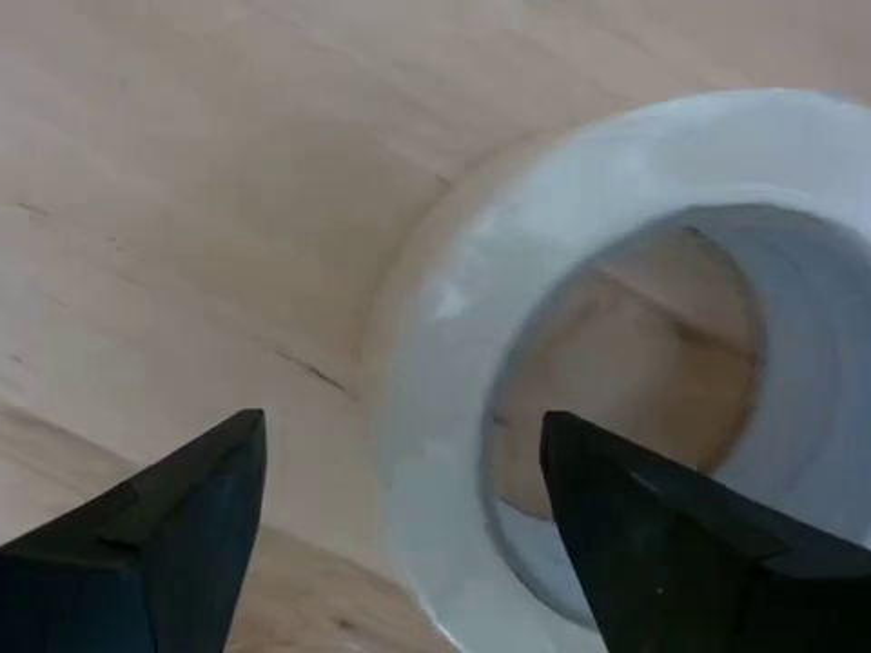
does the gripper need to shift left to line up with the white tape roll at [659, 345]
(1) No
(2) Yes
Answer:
(1)
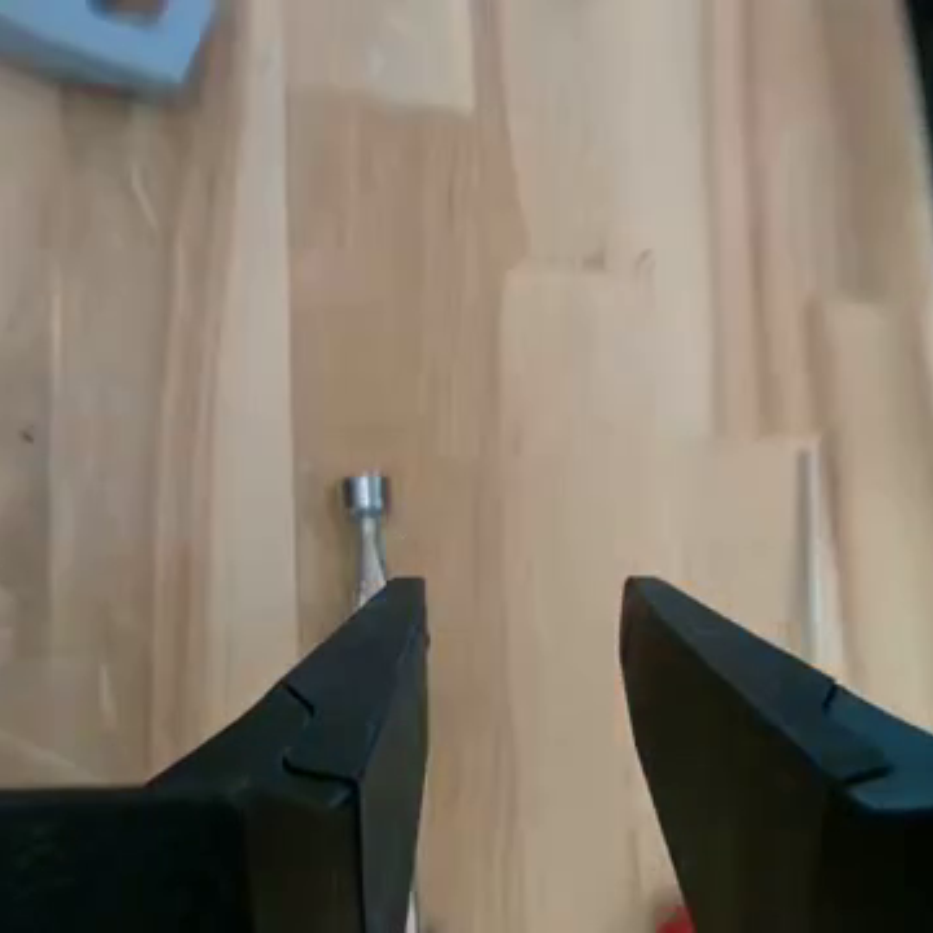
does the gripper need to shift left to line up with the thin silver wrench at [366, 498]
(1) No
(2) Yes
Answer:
(2)
